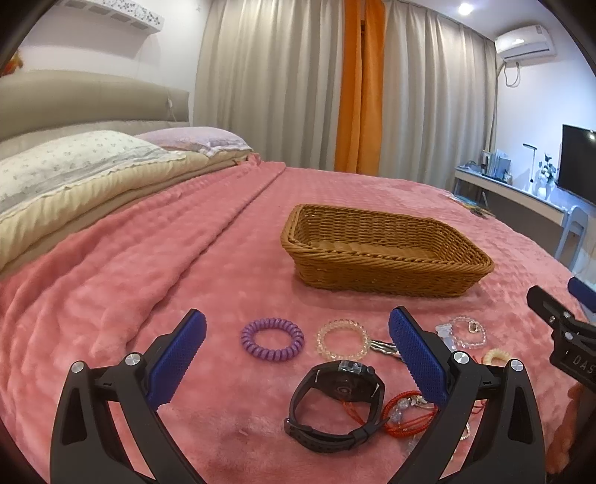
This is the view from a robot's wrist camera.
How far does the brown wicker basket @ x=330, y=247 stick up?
2.3 in
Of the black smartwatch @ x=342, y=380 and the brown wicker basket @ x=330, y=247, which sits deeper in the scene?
the brown wicker basket
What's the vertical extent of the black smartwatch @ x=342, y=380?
1.2 in
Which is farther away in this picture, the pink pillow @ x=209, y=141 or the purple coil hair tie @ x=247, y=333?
the pink pillow
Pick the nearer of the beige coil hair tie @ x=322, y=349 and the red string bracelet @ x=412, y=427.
the red string bracelet
